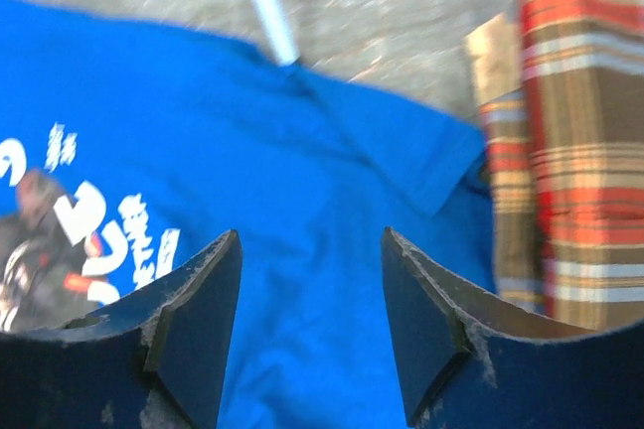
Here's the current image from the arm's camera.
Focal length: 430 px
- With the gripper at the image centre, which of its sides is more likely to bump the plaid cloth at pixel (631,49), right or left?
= right
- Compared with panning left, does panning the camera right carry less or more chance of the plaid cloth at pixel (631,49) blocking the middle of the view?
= more
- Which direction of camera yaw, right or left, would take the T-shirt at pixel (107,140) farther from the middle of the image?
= right
